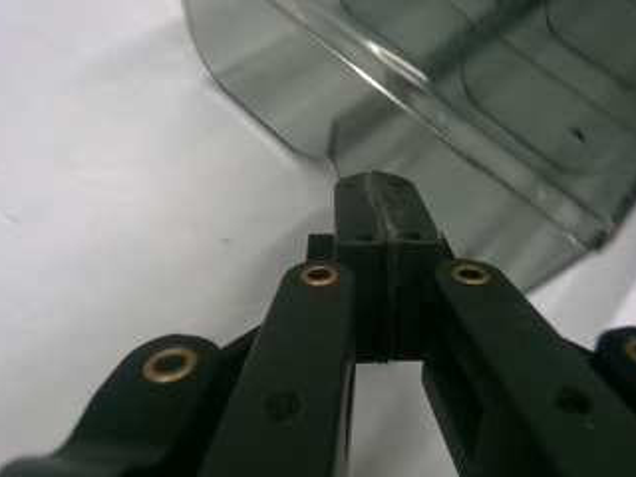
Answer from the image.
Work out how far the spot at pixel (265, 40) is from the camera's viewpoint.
6.1 inches
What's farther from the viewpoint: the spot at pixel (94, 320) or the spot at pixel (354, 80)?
The spot at pixel (354, 80)
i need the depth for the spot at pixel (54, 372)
4.0 inches
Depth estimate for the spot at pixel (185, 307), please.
4.4 inches
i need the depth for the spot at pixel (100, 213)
4.7 inches
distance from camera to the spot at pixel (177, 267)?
4.5 inches
